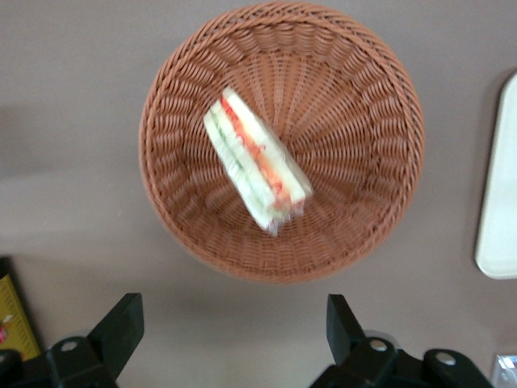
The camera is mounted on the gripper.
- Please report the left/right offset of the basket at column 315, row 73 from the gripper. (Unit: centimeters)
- Looks like 7.1 centimeters to the right.
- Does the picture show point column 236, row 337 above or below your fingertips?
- Point column 236, row 337 appears below the fingertips in the picture.
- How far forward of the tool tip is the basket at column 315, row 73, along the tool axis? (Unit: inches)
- Approximately 7.7 inches.
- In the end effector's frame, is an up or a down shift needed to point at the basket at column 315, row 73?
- Shift up.
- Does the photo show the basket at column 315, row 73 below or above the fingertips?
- The basket at column 315, row 73 appears above the fingertips in the photo.
